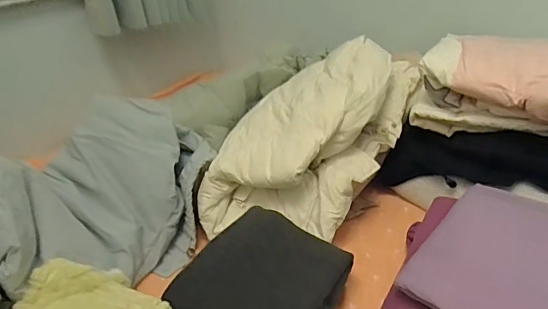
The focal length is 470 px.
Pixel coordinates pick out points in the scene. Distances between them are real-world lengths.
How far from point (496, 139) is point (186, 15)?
877 mm

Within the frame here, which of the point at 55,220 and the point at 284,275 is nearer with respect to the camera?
the point at 284,275

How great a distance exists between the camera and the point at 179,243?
0.883 m

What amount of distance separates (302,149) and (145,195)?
0.978 feet

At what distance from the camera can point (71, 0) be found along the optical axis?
122.7cm

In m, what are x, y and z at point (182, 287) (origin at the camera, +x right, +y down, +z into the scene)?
(-0.121, 0.180, 0.642)

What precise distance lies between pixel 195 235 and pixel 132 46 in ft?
2.022

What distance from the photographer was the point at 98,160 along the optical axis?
35.08 inches

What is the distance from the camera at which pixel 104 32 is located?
4.008 feet

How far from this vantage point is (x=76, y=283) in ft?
2.226

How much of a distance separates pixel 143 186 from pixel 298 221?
28.6 centimetres

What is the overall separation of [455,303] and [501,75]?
0.378 metres

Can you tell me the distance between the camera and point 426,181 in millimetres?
883

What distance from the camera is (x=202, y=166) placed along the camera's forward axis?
87.9 cm

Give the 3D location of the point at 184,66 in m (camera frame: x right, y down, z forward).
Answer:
(-0.244, -0.242, 1.369)

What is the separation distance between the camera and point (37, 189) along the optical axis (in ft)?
2.582

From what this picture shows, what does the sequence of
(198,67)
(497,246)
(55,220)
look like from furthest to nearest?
(198,67)
(55,220)
(497,246)

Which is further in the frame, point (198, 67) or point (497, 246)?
point (198, 67)

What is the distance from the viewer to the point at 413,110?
0.840 metres

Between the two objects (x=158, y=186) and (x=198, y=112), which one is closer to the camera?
(x=158, y=186)

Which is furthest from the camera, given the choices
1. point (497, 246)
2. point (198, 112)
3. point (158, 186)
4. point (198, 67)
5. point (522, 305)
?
point (198, 67)

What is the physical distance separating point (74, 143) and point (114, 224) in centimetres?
18.3

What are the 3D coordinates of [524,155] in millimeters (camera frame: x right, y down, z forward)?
(426, 2, 765)
